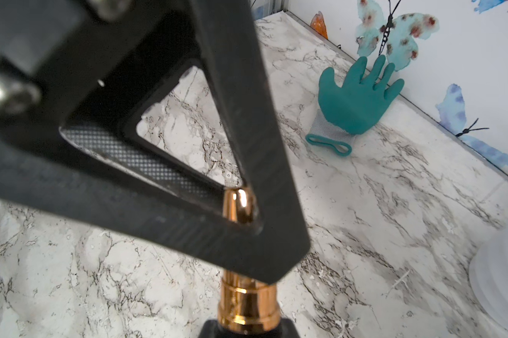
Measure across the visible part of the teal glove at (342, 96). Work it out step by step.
Physical size ≈ 11.5 cm
Edges: (319, 78), (376, 122)
Size in the image = √((376 − 319)² + (122 − 78)²) = 72 px
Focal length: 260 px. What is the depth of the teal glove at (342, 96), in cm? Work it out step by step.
Distance = focal length × physical size ÷ size in the image = 260 × 11.5 ÷ 72 = 41.5 cm
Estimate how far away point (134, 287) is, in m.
0.28
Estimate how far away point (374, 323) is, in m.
0.27
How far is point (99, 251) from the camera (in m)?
0.30
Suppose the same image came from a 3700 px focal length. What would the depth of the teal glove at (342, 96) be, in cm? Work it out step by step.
Distance = focal length × physical size ÷ size in the image = 3700 × 11.5 ÷ 72 = 591.0 cm
